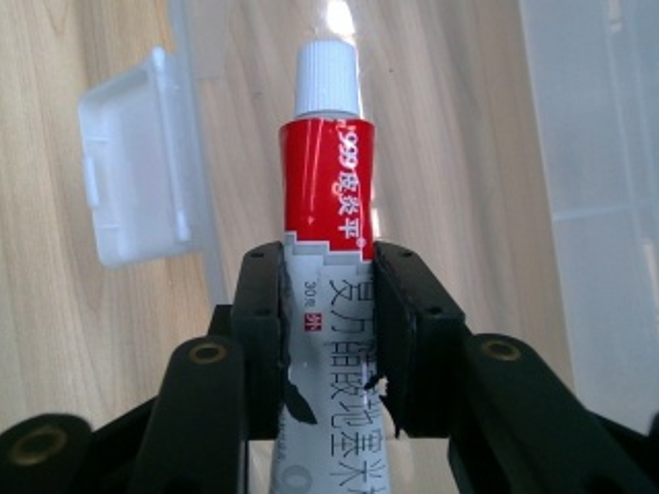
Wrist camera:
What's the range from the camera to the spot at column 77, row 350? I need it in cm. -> Depth: 21.3 cm.
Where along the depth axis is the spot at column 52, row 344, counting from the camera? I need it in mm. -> 210 mm, roughly.
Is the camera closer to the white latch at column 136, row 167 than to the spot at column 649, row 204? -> yep
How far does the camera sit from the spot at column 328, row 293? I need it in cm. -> Estimated at 9.0 cm.
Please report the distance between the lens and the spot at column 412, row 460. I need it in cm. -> 25.9 cm from the camera.
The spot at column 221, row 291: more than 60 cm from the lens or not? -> nope
